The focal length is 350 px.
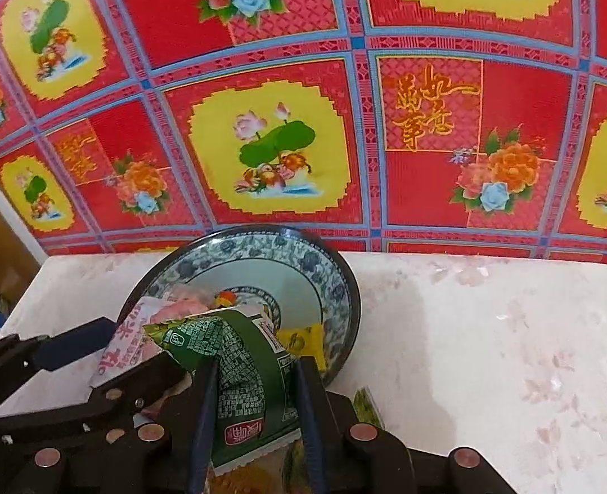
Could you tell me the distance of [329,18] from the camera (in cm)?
16.8

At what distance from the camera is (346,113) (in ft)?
0.688

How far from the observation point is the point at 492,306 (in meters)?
0.208

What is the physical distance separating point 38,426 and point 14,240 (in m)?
0.447

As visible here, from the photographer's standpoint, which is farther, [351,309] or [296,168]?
[296,168]

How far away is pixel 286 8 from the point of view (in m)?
0.166

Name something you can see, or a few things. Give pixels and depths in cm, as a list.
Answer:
- pink pouch [129,338]: 17.6 cm
- green snack packet [242,366]: 10.7 cm
- plate [315,265]: 25.4 cm

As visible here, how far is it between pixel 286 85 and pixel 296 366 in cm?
17.0

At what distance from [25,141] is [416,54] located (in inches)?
14.06

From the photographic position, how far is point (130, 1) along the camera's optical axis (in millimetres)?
165

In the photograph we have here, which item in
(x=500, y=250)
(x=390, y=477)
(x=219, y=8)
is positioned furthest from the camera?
(x=500, y=250)

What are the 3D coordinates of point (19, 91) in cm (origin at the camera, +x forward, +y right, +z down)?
(21.5, -25.3, -15.4)

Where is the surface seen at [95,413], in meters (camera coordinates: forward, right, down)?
(0.098, -0.075, 0.060)

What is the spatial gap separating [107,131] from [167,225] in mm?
110

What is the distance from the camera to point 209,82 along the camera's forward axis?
20.8 cm

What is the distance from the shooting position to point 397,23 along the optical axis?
6.36 inches

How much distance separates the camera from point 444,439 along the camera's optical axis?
155mm

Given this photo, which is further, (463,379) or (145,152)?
(145,152)
